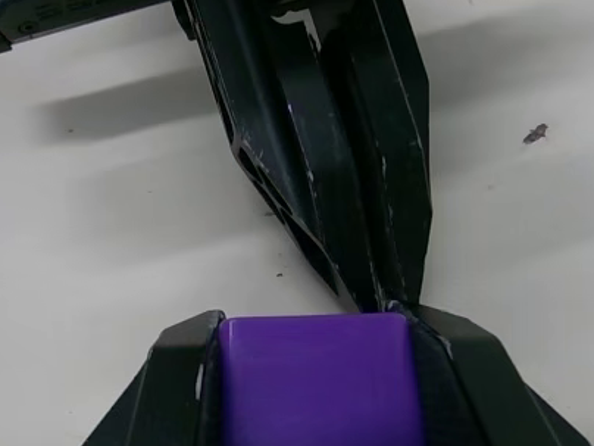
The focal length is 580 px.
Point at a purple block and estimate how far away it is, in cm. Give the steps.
Pixel: (322, 420)
Edges: (224, 429), (421, 425)
Span in the image = sqrt((421 - 224)^2 + (429 - 425)^2) = 197 px
True span ≈ 2.6 cm
Distance from the camera = focal length * true span / span in the image = 580 * 2.6 / 197 = 7.7 cm
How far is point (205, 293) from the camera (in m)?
0.12
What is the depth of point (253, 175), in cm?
10.2
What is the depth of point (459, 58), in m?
0.14
